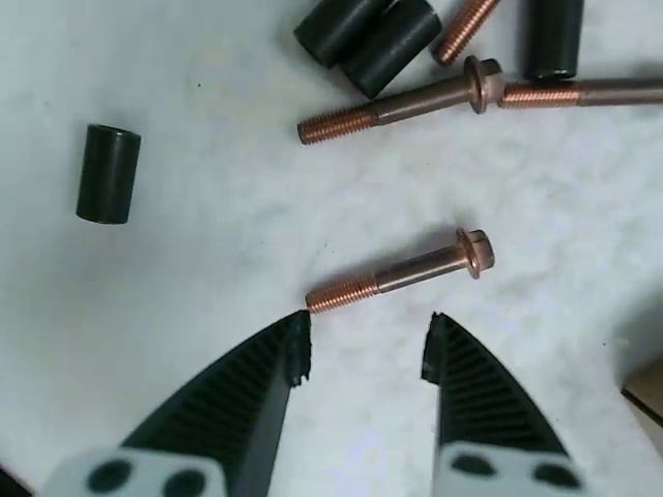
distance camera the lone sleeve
6.4 in.
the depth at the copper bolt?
7.0 in.
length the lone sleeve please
1.3 in.
